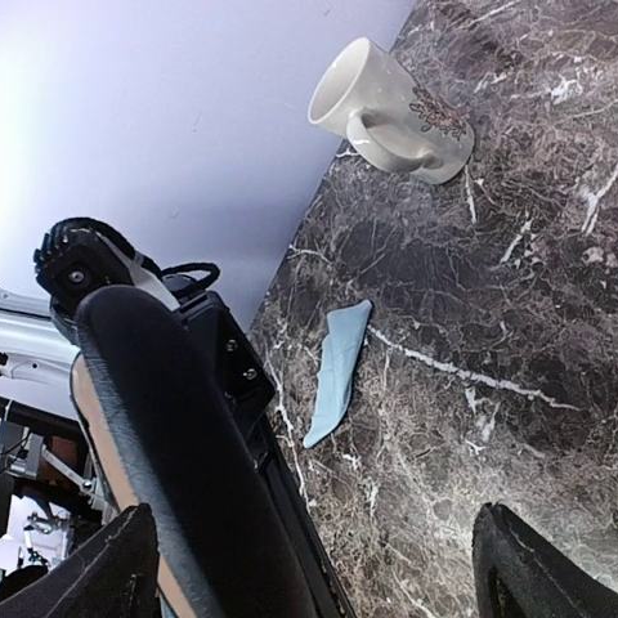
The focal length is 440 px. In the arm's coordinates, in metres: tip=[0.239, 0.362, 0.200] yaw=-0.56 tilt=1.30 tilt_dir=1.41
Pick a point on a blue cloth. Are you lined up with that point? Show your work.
Blue cloth: at (346, 322)
Going straight down, the gripper lands at: (604, 531)
Offset right in the picture ≈ -0.198 m
Offset up in the picture ≈ 0.252 m
Picture right, in the arm's axes = (cos(yaw), sin(yaw)) = (cos(-0.56), sin(-0.56)) = (0.847, -0.531)
Picture up, in the arm's axes = (-sin(yaw), cos(yaw)) = (0.531, 0.847)
Move = offset right × picture right + offset up × picture up = -0.198 × (0.847, -0.531) + 0.252 × (0.531, 0.847) = (-0.034, 0.319) m
New position = tip + move = (0.239, 0.362) + (-0.034, 0.319) = (0.205, 0.681) m
Length of the move = √((-0.034)² + 0.319²) = 0.321 m
Lined up (within 0.02 m)? 0.321 ≥ 0.02, so no
